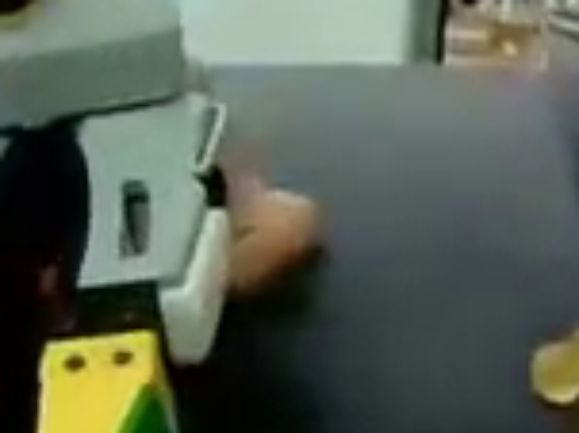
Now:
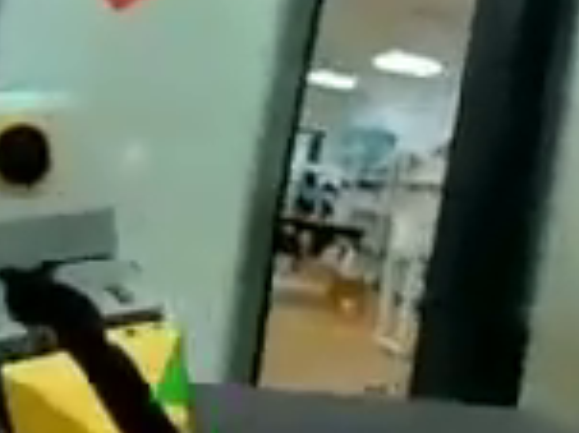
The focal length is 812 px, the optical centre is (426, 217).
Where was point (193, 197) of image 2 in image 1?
out of view
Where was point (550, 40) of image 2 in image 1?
out of view
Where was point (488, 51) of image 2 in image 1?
out of view
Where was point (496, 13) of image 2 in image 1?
out of view
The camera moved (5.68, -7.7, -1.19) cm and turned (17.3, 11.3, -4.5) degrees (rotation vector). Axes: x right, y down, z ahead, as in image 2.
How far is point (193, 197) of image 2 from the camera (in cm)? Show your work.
Same point in image 1: out of view, so can't triangulate
Depth ≈ 178.6 cm
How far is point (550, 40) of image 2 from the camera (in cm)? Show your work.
Same point in image 1: out of view, so can't triangulate
Depth ≈ 95.0 cm
